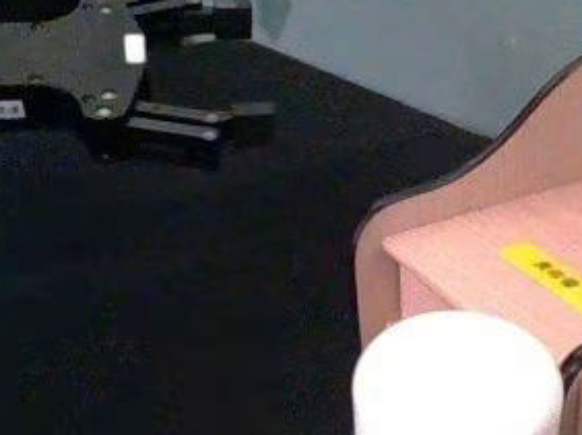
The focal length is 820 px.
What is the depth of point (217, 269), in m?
0.451
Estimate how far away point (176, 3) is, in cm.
37.9
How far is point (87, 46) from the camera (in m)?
0.344
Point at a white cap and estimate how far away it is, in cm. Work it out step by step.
Position in the image: (453, 392)
Endpoints: (356, 429), (558, 429)
Span in pixels = 558 − 356 = 202 px
Real span ≈ 3.1 cm
Depth = focal length × real span ÷ span in pixels = 820 × 3.1 ÷ 202 = 12.6 cm
